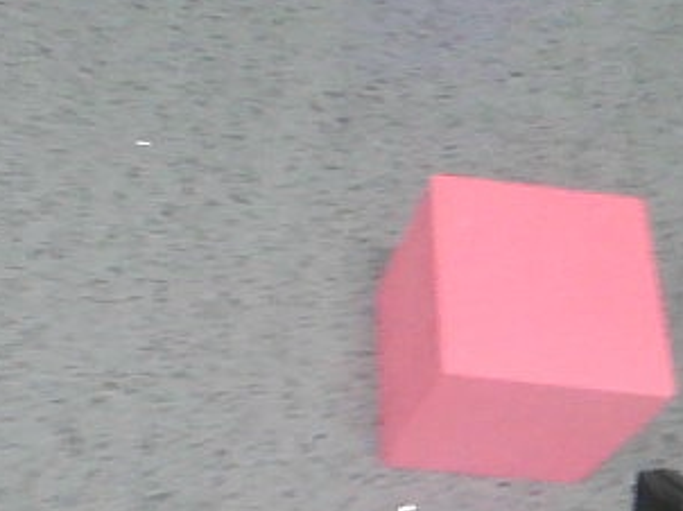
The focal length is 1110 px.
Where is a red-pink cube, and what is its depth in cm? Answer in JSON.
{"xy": [519, 304], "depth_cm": 27.8}
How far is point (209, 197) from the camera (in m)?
0.352
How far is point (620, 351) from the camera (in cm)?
27.6
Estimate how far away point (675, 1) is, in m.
0.439
